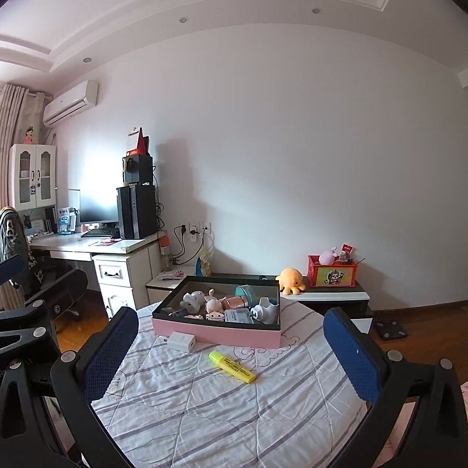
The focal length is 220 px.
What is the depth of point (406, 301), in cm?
148.6
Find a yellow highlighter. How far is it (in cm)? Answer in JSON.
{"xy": [230, 366], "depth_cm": 36.1}
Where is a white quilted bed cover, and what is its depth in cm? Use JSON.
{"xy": [170, 408], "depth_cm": 26.7}
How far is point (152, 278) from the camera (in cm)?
151.8
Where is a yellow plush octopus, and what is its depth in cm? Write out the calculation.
Location: (290, 278)
Opposite edges: (285, 268), (295, 294)
Size in pixels = √((295 - 285)² + (294 - 268)²) = 28 px
Real size ≈ 17.7 cm
Depth = focal length × real size / size in pixels = 220 × 17.7 / 28 = 139.1 cm
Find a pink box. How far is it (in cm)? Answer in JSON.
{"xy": [248, 335], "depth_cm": 42.3}
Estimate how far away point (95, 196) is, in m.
1.626
